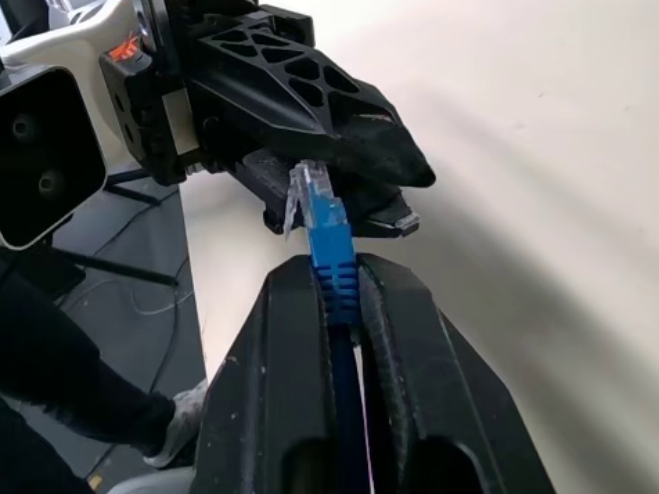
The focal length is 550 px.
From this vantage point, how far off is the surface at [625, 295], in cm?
17.0

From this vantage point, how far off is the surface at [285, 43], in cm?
13.8

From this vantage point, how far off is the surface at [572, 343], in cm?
16.9

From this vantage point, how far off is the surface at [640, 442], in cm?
14.6

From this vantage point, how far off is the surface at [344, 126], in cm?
11.5

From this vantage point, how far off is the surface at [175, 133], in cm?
15.7

